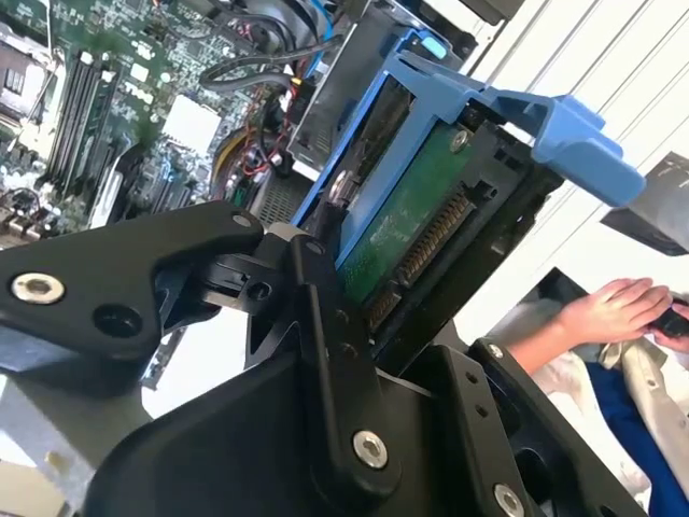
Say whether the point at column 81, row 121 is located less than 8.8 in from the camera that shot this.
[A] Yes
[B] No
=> [B]
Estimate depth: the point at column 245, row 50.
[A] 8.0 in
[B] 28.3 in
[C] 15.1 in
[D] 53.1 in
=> [C]
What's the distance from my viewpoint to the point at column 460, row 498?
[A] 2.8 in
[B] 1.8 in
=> [A]
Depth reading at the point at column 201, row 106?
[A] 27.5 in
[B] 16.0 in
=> [B]
